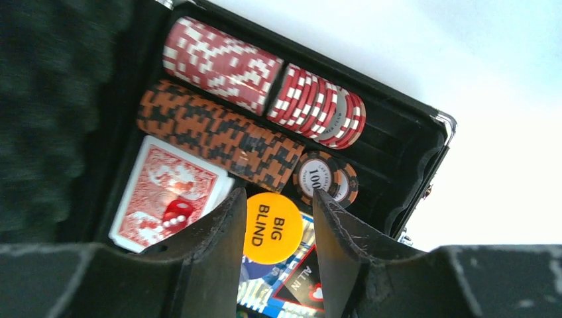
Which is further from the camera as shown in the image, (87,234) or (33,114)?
(87,234)

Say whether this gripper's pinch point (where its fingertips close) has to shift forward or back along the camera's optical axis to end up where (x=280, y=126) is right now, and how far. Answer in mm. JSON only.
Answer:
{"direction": "forward", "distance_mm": 47}

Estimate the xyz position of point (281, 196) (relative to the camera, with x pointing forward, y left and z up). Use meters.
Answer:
(0.202, 0.001, -0.026)

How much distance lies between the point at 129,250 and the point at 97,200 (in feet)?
0.158

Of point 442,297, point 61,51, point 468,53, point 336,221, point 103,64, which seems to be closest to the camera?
point 442,297

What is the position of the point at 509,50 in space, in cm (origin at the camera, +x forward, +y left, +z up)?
(20.3, -16.3, 7.9)

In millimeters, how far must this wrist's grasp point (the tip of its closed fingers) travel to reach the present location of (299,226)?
62

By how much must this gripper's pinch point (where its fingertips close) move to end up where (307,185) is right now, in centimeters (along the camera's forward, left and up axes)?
(5.4, -1.9, -0.1)

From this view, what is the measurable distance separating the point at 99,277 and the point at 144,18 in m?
0.183

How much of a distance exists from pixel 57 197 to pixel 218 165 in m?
0.108

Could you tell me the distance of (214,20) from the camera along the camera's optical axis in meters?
0.182

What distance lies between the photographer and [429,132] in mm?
185

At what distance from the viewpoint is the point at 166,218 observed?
0.211 metres

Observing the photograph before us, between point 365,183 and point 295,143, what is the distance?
0.191 ft

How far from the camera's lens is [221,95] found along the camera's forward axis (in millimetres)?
186

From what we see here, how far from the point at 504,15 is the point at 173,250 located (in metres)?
0.255

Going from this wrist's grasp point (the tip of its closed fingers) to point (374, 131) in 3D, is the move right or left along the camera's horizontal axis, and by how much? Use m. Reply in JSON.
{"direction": "right", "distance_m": 0.064}

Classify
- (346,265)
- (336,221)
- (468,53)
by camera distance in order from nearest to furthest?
(346,265) → (336,221) → (468,53)

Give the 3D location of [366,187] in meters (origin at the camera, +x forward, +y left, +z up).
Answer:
(0.202, -0.060, -0.019)

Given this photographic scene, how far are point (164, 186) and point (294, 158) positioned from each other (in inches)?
3.83

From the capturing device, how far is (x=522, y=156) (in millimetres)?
217

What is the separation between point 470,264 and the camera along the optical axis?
0.033 meters

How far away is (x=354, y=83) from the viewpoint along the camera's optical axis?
0.184 m

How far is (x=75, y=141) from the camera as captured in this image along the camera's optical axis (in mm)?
181

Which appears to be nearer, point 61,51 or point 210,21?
point 61,51

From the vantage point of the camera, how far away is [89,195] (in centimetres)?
20.0

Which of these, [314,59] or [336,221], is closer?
[336,221]
